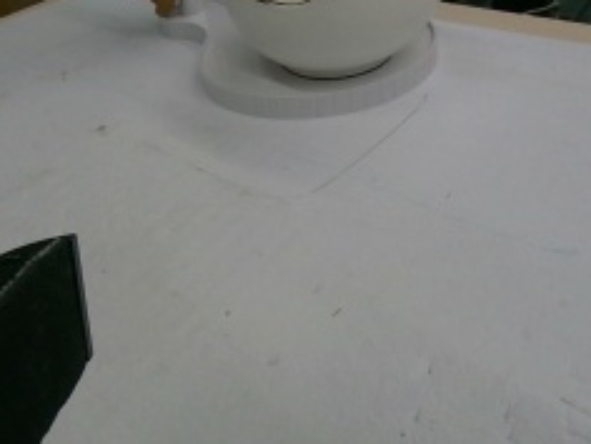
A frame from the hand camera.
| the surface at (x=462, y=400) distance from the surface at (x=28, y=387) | 5.8in |
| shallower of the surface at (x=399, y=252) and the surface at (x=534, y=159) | the surface at (x=399, y=252) |
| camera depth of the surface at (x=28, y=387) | 2.8in |
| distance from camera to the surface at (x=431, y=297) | 8.5in |
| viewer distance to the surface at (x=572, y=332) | 7.7in |
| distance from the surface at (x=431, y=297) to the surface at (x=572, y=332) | 2.0in |
